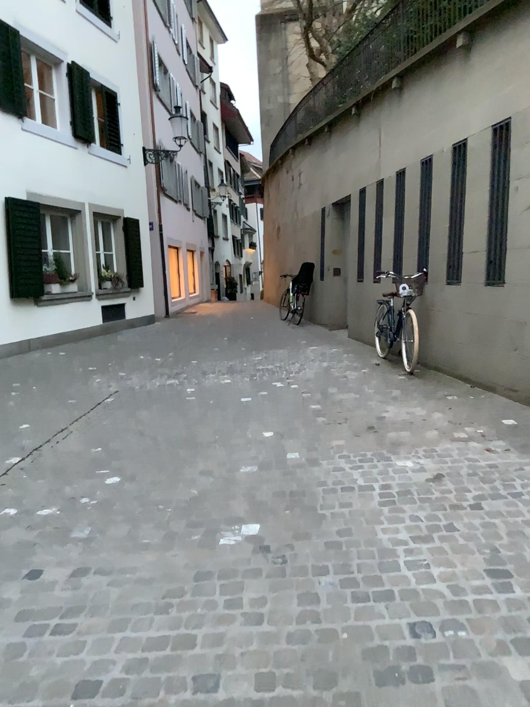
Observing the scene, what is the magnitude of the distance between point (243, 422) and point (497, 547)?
2542 mm

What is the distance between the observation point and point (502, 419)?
421 cm

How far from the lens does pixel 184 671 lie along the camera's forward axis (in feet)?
6.24

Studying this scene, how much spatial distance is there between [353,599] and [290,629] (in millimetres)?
293

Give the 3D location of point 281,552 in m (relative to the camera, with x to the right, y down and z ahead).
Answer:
(0.08, 0.92, 2.61)

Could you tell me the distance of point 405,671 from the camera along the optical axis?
1.83 metres

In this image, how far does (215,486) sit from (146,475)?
1.72 feet

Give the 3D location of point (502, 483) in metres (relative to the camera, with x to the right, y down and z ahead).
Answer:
(1.28, 0.74, 3.16)

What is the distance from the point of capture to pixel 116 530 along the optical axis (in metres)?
2.94

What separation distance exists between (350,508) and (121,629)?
1328 millimetres

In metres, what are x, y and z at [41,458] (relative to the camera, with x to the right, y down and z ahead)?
(-1.57, 0.80, 4.15)

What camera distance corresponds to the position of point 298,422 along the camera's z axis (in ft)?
15.2

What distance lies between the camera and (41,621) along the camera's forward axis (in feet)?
7.25

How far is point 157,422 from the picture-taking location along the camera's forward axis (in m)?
4.92

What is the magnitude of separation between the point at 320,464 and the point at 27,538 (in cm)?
173

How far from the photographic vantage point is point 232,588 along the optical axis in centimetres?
235

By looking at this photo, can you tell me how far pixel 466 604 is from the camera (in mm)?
2129
